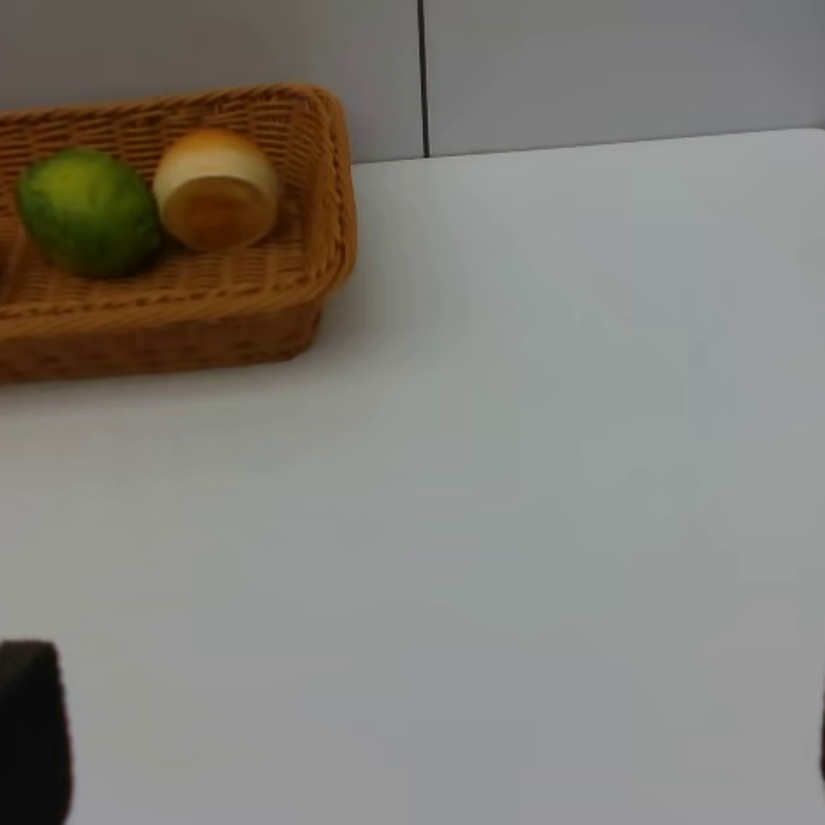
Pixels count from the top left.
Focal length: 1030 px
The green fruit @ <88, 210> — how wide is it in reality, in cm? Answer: Roughly 6.7cm
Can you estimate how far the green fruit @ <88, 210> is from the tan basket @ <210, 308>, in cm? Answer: Roughly 11.8cm
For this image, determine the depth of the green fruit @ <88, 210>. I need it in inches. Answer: Roughly 21.8in
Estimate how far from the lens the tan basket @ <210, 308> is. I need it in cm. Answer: Roughly 48.7cm
